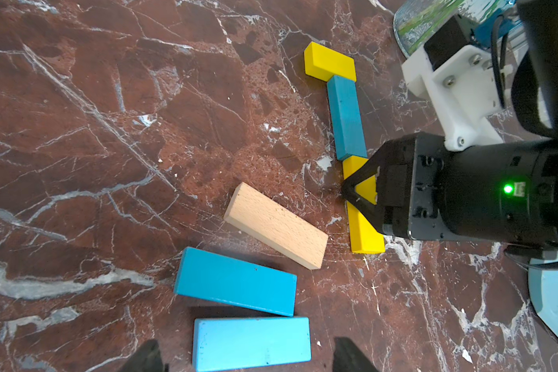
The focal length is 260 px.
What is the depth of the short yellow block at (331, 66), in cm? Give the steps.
Physical size ≈ 6.4 cm
Endpoints: (304, 55), (355, 76)
Apparent size = sqrt((355 - 304)^2 + (76 - 55)^2) = 55 px
Depth = focal length * physical size / apparent size = 260 * 6.4 / 55 = 30.3 cm
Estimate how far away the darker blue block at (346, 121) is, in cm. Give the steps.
Physical size ≈ 8.7 cm
Endpoints: (341, 76), (351, 155)
Apparent size = sqrt((351 - 341)^2 + (155 - 76)^2) = 80 px
Depth = focal length * physical size / apparent size = 260 * 8.7 / 80 = 28.3 cm
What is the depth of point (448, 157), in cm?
17.7
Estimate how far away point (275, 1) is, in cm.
30.5
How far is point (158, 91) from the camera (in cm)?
21.9
